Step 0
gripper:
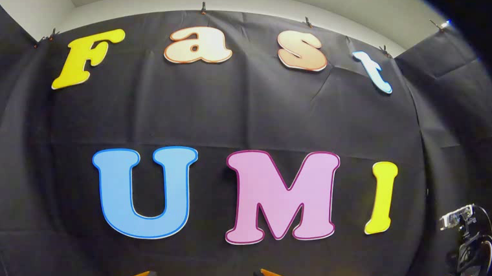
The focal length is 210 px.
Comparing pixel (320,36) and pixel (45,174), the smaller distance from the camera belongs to pixel (45,174).
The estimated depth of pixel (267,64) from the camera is 721 mm.
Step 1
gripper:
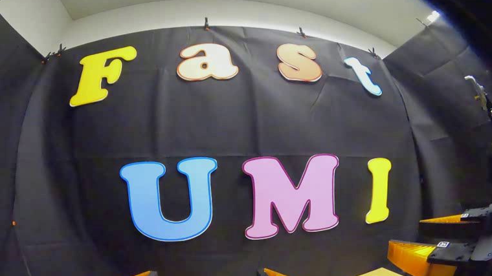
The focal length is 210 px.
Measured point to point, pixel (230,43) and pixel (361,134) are 726 mm apart.
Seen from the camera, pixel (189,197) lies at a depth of 632 mm.
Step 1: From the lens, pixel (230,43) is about 886 mm away.
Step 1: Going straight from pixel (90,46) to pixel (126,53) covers 278 mm.
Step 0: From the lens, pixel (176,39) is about 707 mm away.
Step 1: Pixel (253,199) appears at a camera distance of 654 mm.
